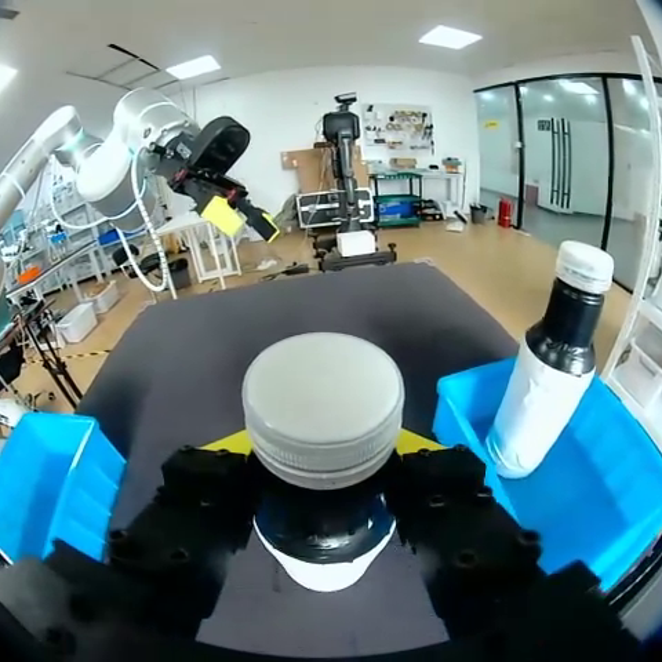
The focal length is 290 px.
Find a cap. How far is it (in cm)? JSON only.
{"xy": [323, 444], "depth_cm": 6.3}
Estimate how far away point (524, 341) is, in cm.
17.0
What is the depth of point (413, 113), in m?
3.411
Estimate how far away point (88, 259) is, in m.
3.161
